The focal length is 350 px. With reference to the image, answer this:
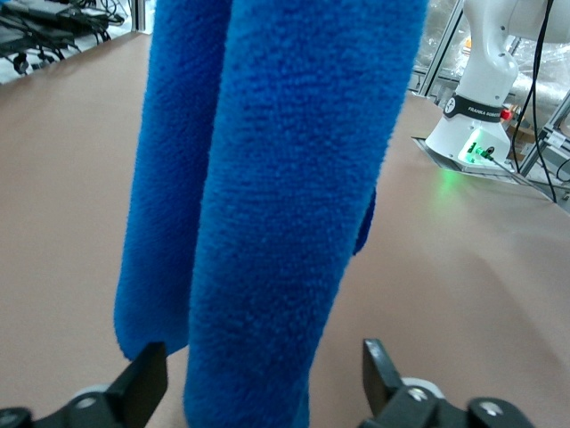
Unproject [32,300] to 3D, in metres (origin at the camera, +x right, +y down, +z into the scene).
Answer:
(-0.233, 0.075, 0.312)

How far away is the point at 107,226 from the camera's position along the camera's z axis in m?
0.41

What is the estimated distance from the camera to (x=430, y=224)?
581mm

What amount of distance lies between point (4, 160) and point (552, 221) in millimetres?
970

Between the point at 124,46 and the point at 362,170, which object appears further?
the point at 124,46

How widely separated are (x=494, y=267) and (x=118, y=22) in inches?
49.18

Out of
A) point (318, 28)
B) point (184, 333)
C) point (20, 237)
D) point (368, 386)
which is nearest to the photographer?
point (318, 28)

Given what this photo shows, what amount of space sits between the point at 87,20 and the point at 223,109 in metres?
1.07

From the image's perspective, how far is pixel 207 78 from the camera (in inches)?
4.67

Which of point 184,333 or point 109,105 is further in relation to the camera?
point 109,105

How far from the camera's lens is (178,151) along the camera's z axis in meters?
0.13

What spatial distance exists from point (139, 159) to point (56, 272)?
28.4cm

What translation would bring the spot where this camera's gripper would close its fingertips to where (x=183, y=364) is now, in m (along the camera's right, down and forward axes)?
(-0.079, 0.062, 0.128)

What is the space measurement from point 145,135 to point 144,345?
0.299 feet

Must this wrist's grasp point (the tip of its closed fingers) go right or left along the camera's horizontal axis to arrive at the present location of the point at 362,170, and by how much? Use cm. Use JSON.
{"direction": "right", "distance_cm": 3.3}

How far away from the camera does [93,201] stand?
44.4 cm

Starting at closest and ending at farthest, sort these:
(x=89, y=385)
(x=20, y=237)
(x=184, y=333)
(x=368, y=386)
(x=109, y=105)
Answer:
1. (x=368, y=386)
2. (x=184, y=333)
3. (x=89, y=385)
4. (x=20, y=237)
5. (x=109, y=105)

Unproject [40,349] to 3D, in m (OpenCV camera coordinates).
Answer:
(-0.202, 0.107, 0.279)

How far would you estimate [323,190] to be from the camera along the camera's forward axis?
0.342ft

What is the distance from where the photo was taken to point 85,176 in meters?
0.49

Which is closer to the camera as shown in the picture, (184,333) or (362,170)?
(362,170)

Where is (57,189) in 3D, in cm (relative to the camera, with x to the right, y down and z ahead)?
(-30.2, -3.7, 44.9)

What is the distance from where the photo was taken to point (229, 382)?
0.375 ft

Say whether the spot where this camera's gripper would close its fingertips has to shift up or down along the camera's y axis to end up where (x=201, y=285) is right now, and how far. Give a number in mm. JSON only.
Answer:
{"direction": "up", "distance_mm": 40}

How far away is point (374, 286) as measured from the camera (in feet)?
1.39

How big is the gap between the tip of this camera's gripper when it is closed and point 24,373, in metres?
0.22

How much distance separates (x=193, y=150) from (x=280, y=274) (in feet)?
0.19
